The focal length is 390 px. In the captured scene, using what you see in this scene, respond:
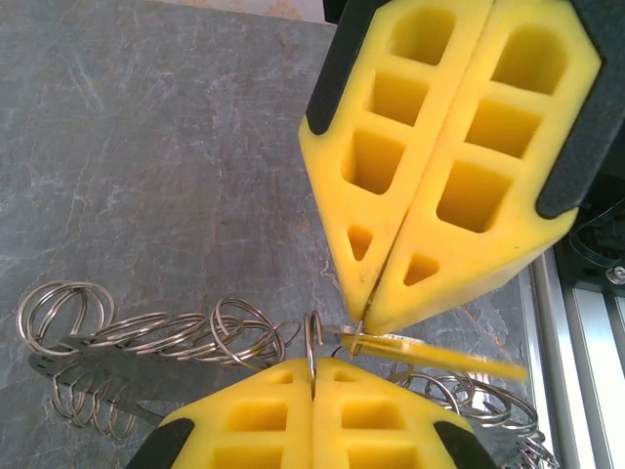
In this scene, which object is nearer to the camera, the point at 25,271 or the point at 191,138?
the point at 25,271

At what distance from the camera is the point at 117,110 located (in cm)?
39.5

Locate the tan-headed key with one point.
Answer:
(430, 352)

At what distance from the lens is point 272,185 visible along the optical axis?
339 millimetres

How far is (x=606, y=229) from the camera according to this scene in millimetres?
305

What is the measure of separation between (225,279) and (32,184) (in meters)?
0.20

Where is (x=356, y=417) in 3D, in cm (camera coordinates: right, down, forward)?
(0.9, 3.5, 7.3)

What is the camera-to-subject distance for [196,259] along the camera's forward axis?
291 millimetres

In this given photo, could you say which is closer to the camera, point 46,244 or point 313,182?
point 313,182

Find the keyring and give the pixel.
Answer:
[195,337]

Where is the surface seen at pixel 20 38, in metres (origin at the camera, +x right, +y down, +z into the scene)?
(-0.359, -0.245, 0.476)

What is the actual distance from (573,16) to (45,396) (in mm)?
295

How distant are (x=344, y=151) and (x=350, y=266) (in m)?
0.02

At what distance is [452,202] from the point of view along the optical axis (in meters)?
0.07

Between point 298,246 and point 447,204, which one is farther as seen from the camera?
point 298,246

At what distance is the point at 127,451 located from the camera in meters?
0.21

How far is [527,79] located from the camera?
69mm

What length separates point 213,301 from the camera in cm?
27.1

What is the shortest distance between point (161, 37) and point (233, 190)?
0.29m
